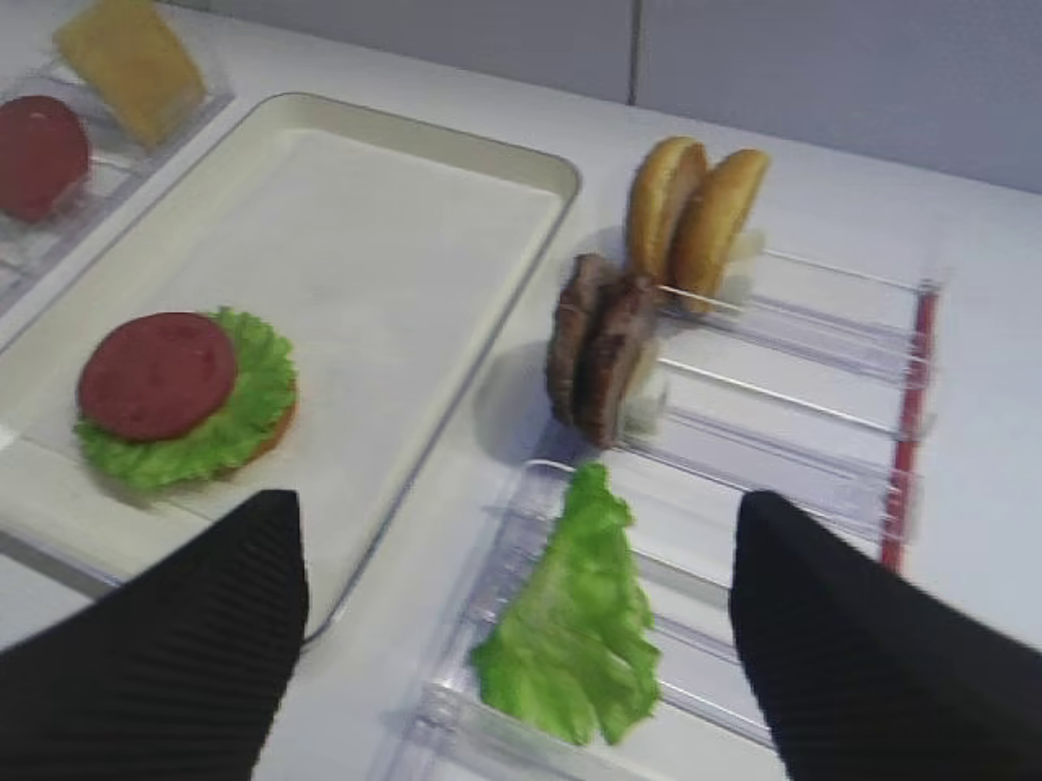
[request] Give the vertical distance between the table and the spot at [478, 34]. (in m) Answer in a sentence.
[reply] Its height is 0.032 m.
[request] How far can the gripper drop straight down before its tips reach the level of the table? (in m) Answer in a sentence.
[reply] The tips are 0.257 m up.
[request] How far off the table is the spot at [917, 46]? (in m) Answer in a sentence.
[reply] It's 0.087 m up.
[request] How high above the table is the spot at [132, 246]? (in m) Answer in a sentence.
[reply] It's 0.019 m up.
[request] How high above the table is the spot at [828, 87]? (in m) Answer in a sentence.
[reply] It's 0.047 m up.
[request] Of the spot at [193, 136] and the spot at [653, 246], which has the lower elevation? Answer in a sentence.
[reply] The spot at [193, 136] is lower.
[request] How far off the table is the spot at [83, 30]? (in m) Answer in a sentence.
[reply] Its height is 0.084 m.
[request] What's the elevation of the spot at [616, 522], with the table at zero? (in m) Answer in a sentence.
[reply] Its height is 0.102 m.
